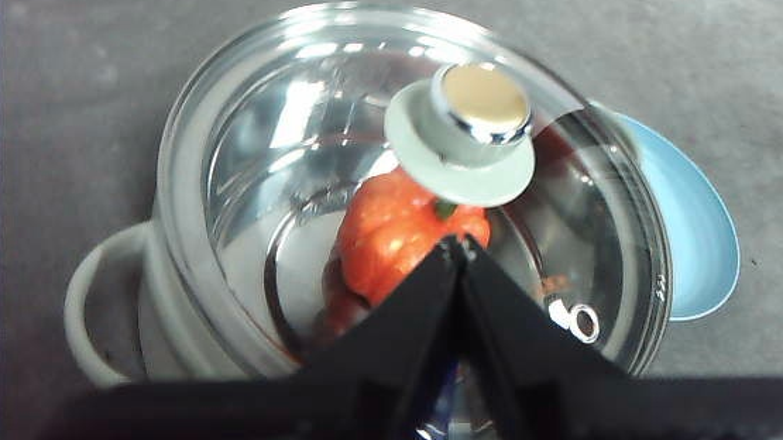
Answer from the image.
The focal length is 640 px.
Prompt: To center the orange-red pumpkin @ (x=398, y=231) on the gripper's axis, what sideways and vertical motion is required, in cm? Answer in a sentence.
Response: Aligning the claw with the orange-red pumpkin @ (x=398, y=231) in the tool frame takes 2.9 centimetres to the left and 8.7 centimetres down.

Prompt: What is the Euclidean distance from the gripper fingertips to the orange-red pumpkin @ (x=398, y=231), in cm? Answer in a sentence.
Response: The orange-red pumpkin @ (x=398, y=231) sits 18.6 centimetres from the gripper's fingertips.

